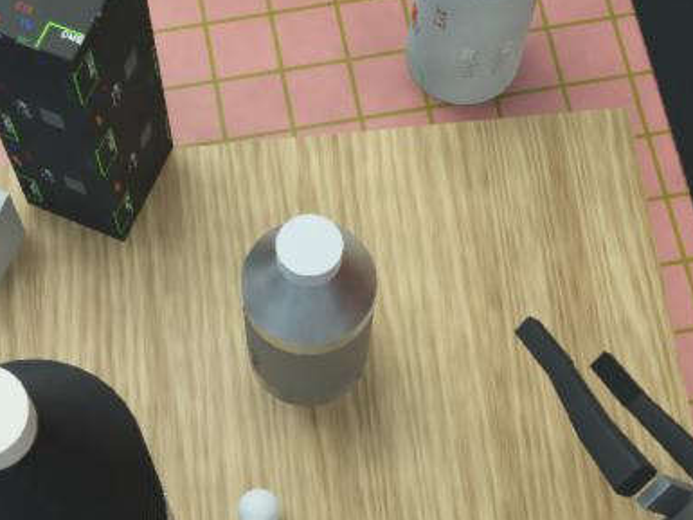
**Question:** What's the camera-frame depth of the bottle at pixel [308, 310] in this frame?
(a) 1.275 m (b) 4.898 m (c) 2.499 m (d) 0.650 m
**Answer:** (d) 0.650 m

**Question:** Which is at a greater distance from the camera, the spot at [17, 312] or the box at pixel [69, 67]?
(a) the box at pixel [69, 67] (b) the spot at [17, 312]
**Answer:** (b) the spot at [17, 312]

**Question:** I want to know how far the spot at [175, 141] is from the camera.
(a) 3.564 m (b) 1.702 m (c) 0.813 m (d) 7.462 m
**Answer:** (c) 0.813 m

